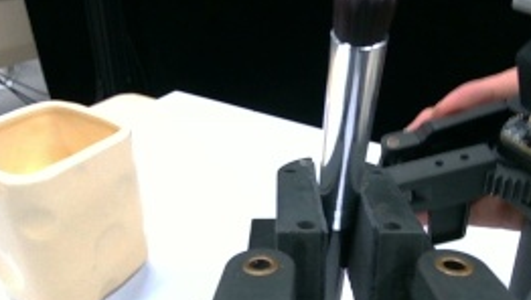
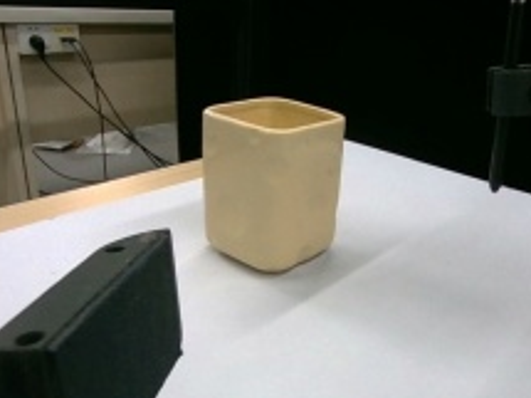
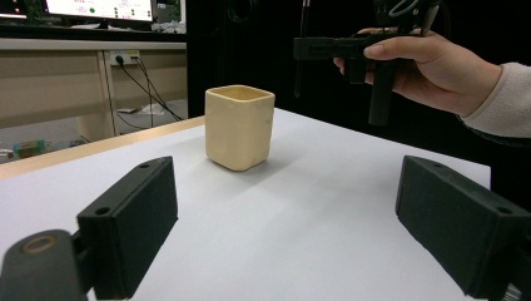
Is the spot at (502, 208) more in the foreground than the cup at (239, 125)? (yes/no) yes
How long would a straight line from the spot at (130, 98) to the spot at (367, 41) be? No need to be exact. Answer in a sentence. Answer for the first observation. The actual distance between the spot at (130, 98) and the spot at (367, 41) is close to 0.56 metres.
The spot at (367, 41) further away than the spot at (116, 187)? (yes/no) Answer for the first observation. no
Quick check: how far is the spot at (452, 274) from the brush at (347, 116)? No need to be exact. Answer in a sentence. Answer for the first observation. Measured in 3D, the distance from the spot at (452, 274) to the brush at (347, 116) is 0.03 metres.
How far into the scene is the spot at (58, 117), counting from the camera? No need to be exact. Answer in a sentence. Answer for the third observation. In camera coordinates, the spot at (58, 117) has a depth of 1.37 metres.
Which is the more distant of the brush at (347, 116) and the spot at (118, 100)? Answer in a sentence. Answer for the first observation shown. Comparing the brush at (347, 116) with the spot at (118, 100), the object at greater depth is the spot at (118, 100).
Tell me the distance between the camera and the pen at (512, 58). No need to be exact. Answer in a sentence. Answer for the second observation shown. The camera sees the pen at (512, 58) at a depth of 0.27 metres.
